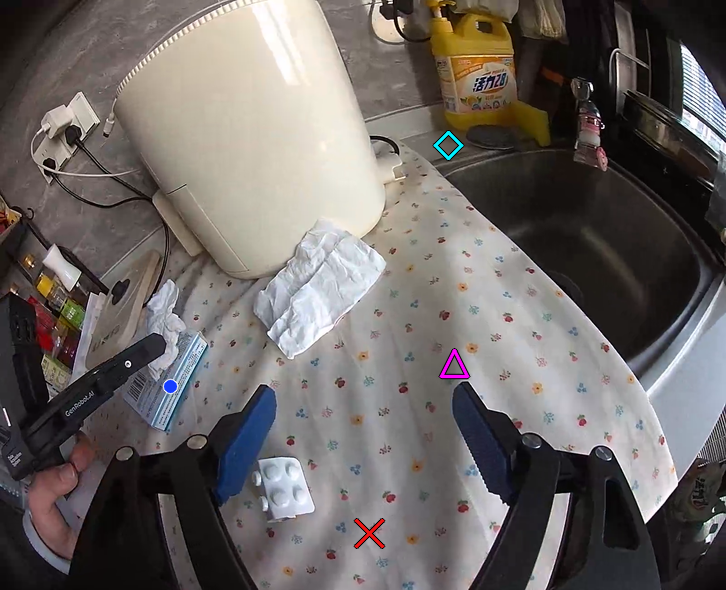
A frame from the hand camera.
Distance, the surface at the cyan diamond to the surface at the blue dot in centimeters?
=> approximately 47.8cm
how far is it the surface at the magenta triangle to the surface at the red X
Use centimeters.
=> approximately 12.0cm
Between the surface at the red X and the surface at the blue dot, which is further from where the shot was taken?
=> the surface at the blue dot
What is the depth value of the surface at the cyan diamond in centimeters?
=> approximately 36.2cm
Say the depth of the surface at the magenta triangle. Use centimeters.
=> approximately 16.6cm
